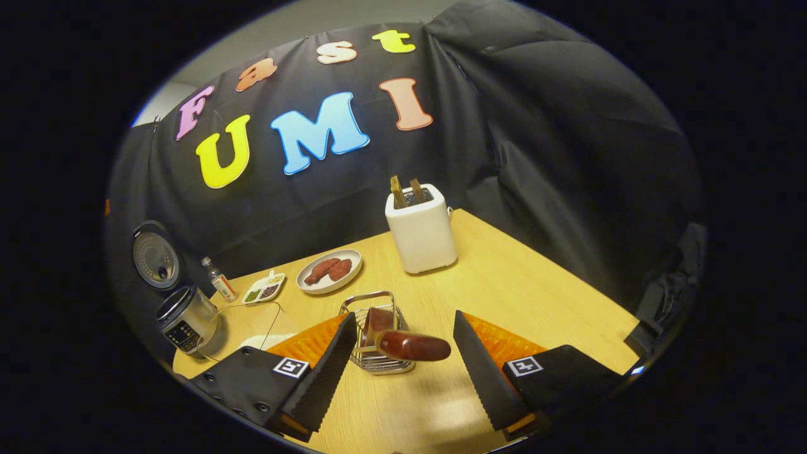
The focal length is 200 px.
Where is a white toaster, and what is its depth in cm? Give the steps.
Position in the image: (421, 230)
Opposite edges: (390, 229), (449, 215)
Size in pixels = sqrt((449 - 390)^2 + (229 - 215)^2) = 61 px
Physical size ≈ 11.5 cm
Distance = focal length * physical size / size in pixels = 200 * 11.5 / 61 = 37.7 cm
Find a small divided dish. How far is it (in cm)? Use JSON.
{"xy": [265, 288], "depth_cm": 51.0}
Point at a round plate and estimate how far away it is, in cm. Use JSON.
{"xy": [330, 271], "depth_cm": 51.8}
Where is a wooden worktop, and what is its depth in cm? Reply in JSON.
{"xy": [517, 284], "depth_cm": 29.6}
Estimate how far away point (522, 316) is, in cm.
23.0
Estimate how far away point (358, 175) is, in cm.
72.1
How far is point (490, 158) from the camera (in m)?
0.752
